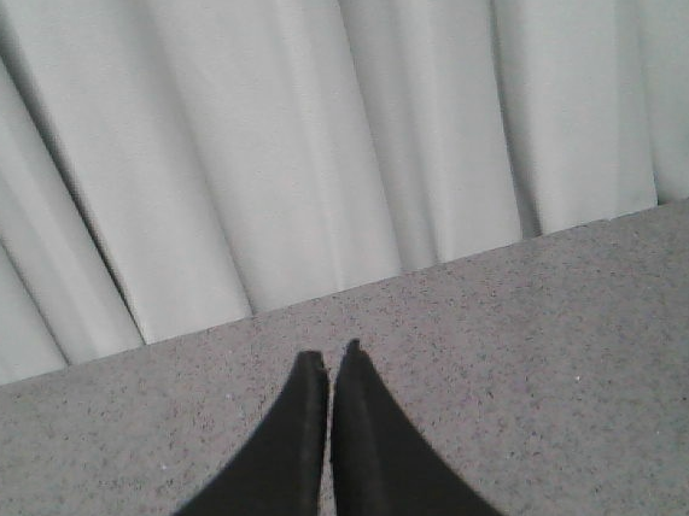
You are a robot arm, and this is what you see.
- distance from camera to pixel (400, 471): 3.0 inches.
- pixel (395, 440) depth estimate: 3.3 inches.
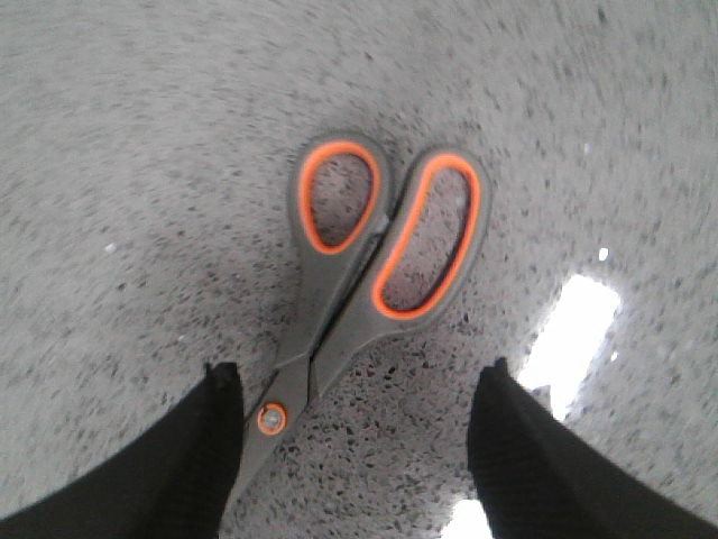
- distance from camera to pixel (513, 94): 8.5 inches.
- pixel (502, 72) depth estimate: 8.6 inches.
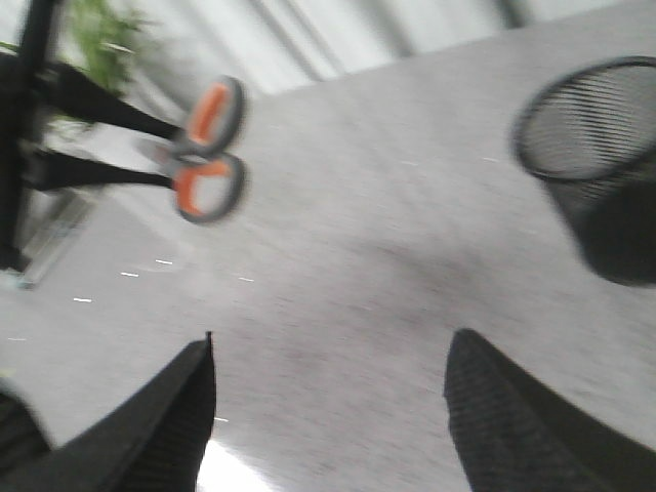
- distance from camera to pixel (451, 18): 23.6 inches.
- pixel (385, 15) depth estimate: 26.6 inches.
